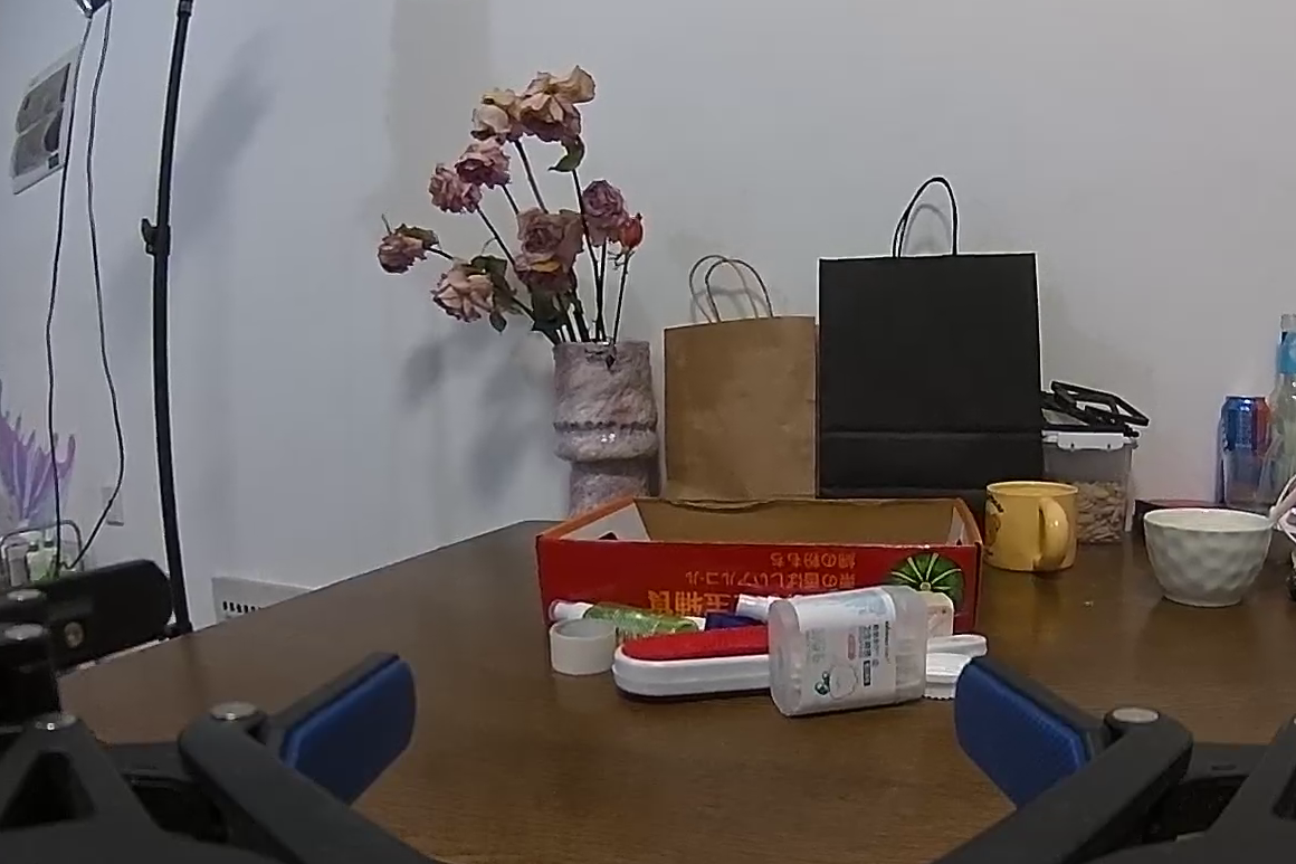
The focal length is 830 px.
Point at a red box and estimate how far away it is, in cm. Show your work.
Position in the image: (658, 554)
Edges: (537, 565), (980, 565)
Span in pixels = 980 − 537 = 443 px
Real span ≈ 32.9 cm
Distance from the camera = focal length × real span / span in pixels = 830 × 32.9 / 443 = 61.6 cm
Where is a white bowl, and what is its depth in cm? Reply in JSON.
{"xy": [1203, 554], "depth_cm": 57.0}
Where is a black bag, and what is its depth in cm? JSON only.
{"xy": [924, 342], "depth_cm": 89.8}
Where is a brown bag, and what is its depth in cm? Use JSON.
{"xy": [739, 378], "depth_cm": 102.4}
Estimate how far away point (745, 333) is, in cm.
102.3
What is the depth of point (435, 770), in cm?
38.5
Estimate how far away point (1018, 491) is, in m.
0.782
